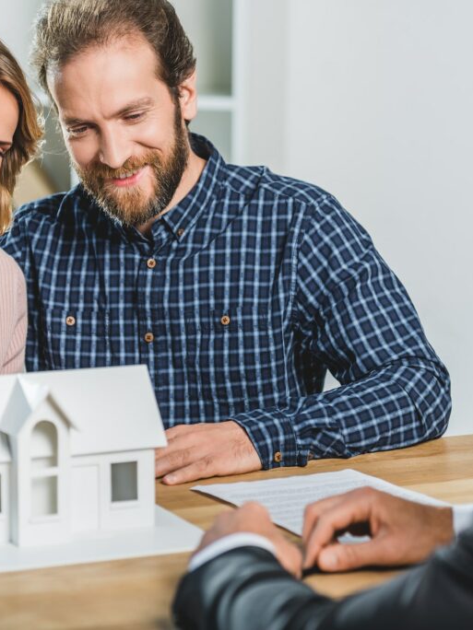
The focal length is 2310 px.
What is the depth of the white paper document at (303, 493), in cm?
239.0
